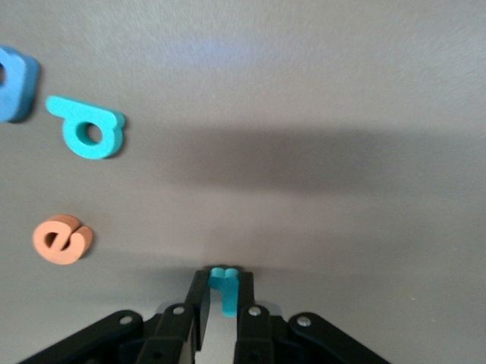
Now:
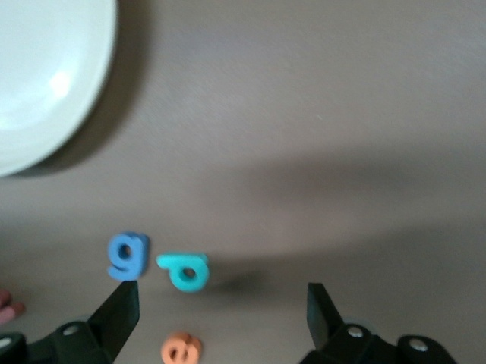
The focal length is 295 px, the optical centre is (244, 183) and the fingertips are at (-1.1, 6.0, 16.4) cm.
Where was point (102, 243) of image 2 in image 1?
out of view
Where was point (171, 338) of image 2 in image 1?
[54, 221]
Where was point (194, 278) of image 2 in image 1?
[98, 143]
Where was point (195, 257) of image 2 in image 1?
[106, 113]
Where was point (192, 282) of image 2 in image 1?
[94, 147]
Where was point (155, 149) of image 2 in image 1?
out of view
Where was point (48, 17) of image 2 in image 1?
out of view
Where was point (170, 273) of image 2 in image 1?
[64, 125]
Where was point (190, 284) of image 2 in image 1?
[91, 150]
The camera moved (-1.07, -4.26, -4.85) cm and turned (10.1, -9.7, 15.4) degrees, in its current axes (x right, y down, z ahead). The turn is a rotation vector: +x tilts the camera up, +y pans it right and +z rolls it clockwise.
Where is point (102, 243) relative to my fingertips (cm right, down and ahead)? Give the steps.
Same point in image 1: out of view, so can't triangulate
Estimated depth ≈ 20.4 cm
Right of the camera = (x − centre x) × depth ÷ focal length = (102 − 244) × 20.4 ÷ 295 = -9.8 cm
Down from the camera = (y − centre y) × depth ÷ focal length = (243 − 183) × 20.4 ÷ 295 = 4.1 cm
From the fingertips = (right, down, depth) − fingertips = (-9.8, 4.1, 20.4) − (-1.1, 6.0, 16.4) = (-8.7, -1.9, 4.0) cm
Between the fingers? no
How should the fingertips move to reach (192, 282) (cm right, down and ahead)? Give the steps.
Same point in image 1: (94, 147)
Lens distortion: small
With the camera's turn undone = (94, 147) rotated by (-10.1, 9.7, -15.4) degrees = (154, 231)
Parallax in y = 231 − 282 = -51 px
Pixels from centre = 231 − 183 = 48 px
Depth = (focal length × move down − pixels from centre × move ahead) ÷ parallax = (295 × (-4.26) − 48 × (-4.85)) ÷ (-51) = (-1256.7 − (-232.8)) ÷ (-51) = -1023.9 ÷ (-51) = 20.1 cm
Right of the camera = (x − centre x) × depth ÷ focal length = (192 − 244) × 20.1 ÷ 295 = -3.5 cm
Down from the camera = (y − centre y) × depth ÷ focal length = (282 − 183) × 20.1 ÷ 295 = 6.7 cm
From the fingertips = (right, down, depth) − fingertips = (-3.5, 6.7, 20.1) − (-1.1, 6.0, 16.4) = (-2.4, 0.7, 3.7) cm
Between the fingers? no
